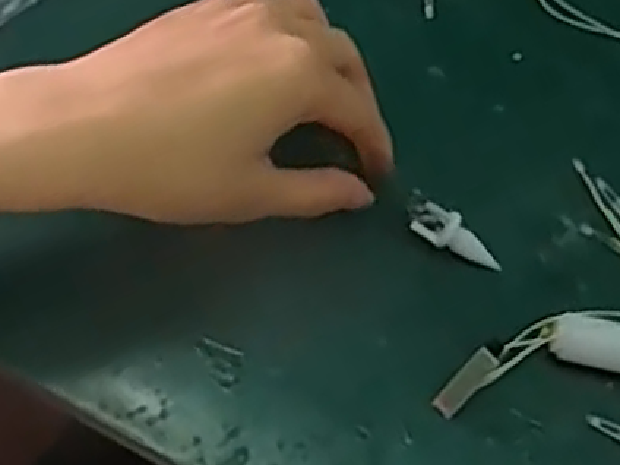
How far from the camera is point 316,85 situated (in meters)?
0.325

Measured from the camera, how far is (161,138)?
1.002ft

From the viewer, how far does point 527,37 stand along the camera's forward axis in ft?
1.419

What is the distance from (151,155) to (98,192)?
2.0 centimetres

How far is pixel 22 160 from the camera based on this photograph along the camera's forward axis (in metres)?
0.294

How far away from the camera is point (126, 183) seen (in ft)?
1.010

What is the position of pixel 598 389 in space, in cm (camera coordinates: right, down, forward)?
(10.4, 5.6, 35.6)

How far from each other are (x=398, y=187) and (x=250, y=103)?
9.4 centimetres

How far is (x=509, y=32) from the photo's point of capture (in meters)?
0.433

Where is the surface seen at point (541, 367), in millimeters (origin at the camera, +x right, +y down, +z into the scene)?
(83, 49, 358)

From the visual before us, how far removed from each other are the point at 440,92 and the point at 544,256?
0.277 feet

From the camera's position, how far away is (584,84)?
0.422 m

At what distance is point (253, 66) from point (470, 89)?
13.6 cm

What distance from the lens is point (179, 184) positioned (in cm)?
31.5

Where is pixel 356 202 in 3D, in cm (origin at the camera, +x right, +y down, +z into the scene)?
(1.7, -1.1, 36.7)

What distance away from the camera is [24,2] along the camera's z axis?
417mm
